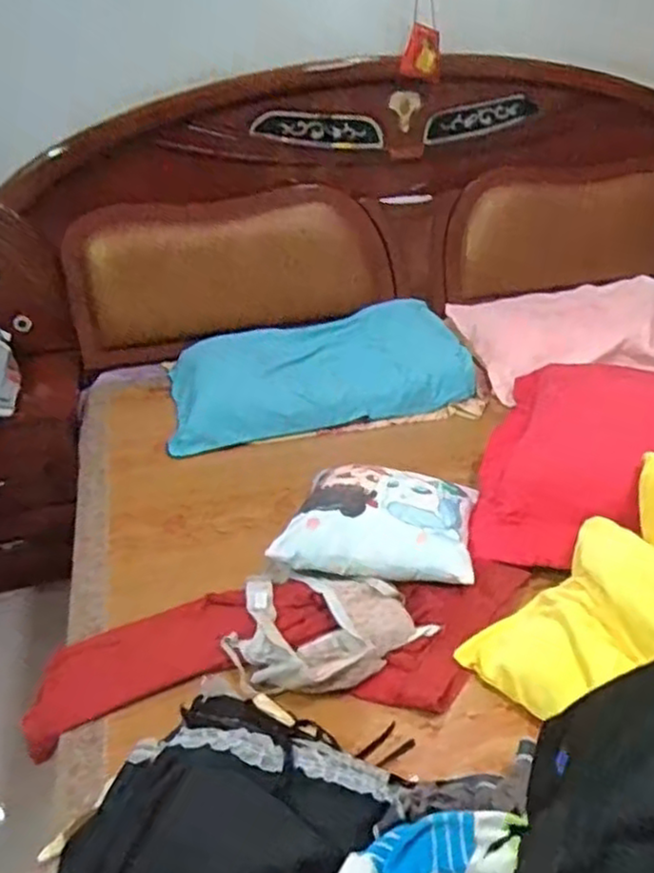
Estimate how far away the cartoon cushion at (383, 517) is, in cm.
113.1
